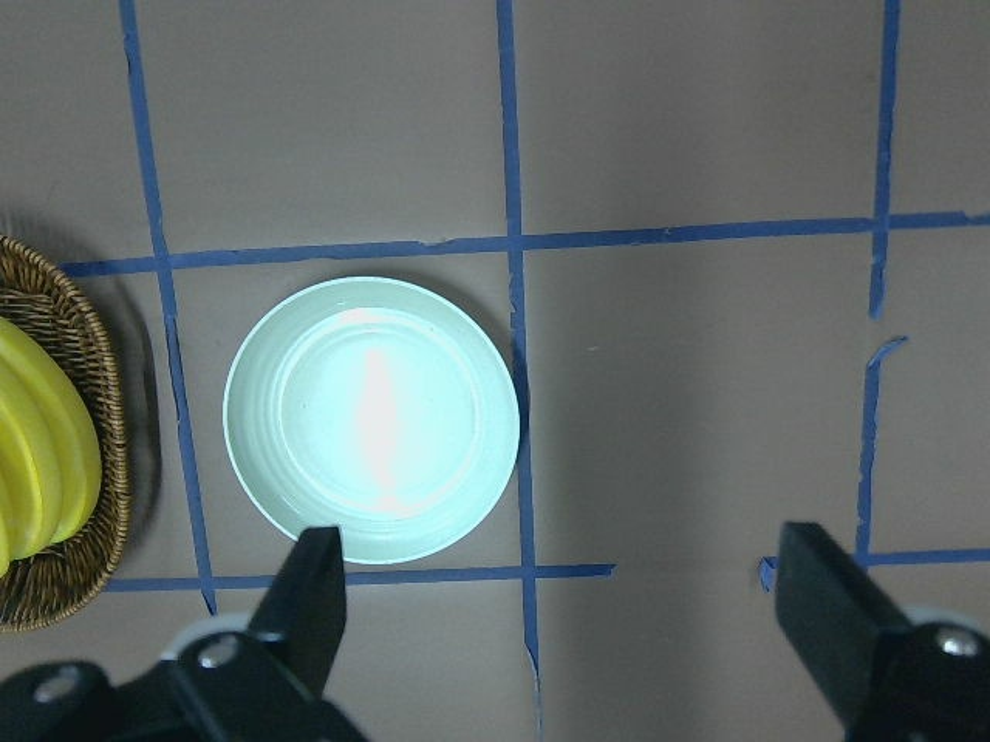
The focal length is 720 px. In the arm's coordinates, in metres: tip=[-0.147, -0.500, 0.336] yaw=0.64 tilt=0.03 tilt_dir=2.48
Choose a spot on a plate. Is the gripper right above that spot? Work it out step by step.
Plate: pixel (373, 408)
Going straight down, the gripper lands at: (540, 338)
Gap right in the picture ≈ -0.115 m
Gap up in the picture ≈ -0.046 m
Picture right, in the arm's axes = (cos(yaw), sin(yaw)) = (cos(0.64), sin(0.64)) = (0.802, 0.597)
Picture up, in the arm's axes = (-sin(yaw), cos(yaw)) = (-0.597, 0.802)
Move = gap right × picture right + gap up × picture up = -0.115 × (0.802, 0.597) + (-0.046) × (-0.597, 0.802) = (-0.065, -0.106) m
New position = tip + move = (-0.147, -0.500) + (-0.065, -0.106) = (-0.212, -0.606) m
Distance to move = √((-0.065)² + (-0.106)²) = 0.124 m
Lined up (within 0.02 m)? 0.124 ≥ 0.02, so no
